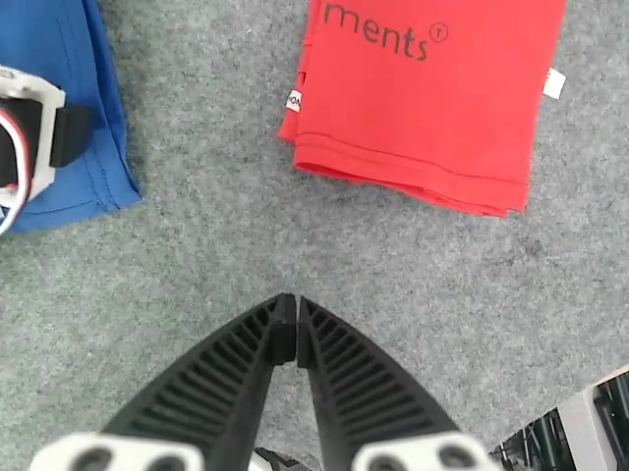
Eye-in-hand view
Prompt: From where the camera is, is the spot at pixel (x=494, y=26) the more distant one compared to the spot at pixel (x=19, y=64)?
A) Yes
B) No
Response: A)

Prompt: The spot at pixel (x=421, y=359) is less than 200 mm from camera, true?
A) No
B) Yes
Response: A)

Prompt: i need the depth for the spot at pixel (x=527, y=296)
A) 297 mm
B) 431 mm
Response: A)

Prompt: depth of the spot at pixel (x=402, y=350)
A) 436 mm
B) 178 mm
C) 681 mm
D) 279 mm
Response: D)

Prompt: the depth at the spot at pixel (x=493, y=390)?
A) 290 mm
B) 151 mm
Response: A)

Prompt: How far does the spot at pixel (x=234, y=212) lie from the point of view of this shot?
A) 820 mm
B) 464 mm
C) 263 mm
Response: C)

